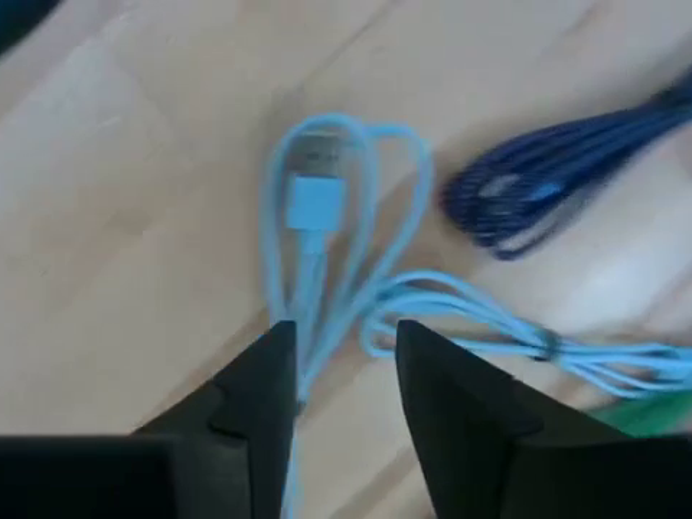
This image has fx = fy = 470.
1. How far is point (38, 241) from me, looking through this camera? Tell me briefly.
Measured from the camera, point (38, 241) is 12.5 centimetres away.
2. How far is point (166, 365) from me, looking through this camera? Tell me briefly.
Measured from the camera, point (166, 365) is 15.0 centimetres away.
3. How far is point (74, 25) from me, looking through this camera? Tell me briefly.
Measured from the camera, point (74, 25) is 11.2 centimetres away.
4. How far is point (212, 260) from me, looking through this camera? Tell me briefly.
Measured from the camera, point (212, 260) is 14.4 centimetres away.
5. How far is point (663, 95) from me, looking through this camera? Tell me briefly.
Measured from the camera, point (663, 95) is 17.4 centimetres away.
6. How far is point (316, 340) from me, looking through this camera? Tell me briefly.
Measured from the camera, point (316, 340) is 16.4 centimetres away.
